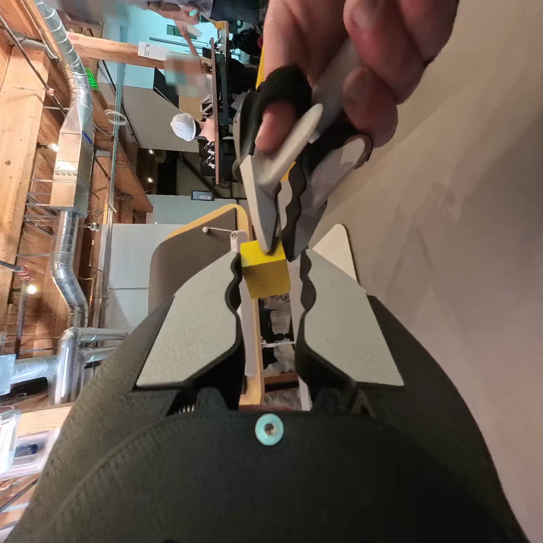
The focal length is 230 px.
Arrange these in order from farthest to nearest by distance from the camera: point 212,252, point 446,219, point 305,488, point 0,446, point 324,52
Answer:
point 0,446 → point 212,252 → point 446,219 → point 324,52 → point 305,488

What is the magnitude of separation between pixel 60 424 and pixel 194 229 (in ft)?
9.594

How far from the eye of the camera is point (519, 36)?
0.154 metres

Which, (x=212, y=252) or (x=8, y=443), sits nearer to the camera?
(x=212, y=252)

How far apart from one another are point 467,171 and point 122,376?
0.264 metres

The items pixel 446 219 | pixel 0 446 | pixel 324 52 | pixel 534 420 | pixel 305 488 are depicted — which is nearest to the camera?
pixel 305 488

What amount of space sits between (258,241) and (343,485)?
0.103 metres

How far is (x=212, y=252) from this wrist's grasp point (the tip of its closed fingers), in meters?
0.271

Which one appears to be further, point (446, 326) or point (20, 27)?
point (20, 27)

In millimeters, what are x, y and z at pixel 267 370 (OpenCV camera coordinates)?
(-66, 1726, 3955)

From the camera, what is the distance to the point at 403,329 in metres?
0.077

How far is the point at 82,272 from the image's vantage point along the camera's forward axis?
378.6 centimetres

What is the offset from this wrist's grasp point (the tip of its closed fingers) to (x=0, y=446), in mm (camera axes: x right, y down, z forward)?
(-2167, 1414, 1682)

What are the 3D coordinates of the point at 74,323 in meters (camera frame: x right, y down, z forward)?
(-2.618, 0.686, 3.027)

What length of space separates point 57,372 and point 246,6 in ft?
13.285

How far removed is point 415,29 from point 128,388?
18.6 cm

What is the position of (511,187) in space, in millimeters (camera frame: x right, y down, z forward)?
(170, -60, 161)

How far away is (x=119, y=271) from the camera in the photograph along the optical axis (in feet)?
14.384

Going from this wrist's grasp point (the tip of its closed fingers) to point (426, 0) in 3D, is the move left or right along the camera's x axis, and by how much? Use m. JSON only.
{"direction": "right", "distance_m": 0.067}

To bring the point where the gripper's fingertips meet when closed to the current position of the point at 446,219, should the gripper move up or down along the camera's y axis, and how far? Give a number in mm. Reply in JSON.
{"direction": "up", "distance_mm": 37}

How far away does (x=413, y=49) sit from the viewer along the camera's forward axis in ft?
0.377

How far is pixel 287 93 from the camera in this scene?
12.3 centimetres

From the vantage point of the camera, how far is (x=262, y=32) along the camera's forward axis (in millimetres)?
2770

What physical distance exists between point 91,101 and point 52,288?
9.538 feet

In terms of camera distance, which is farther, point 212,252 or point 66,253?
point 66,253

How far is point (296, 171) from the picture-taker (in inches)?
6.85

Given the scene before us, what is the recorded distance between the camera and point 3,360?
1852mm
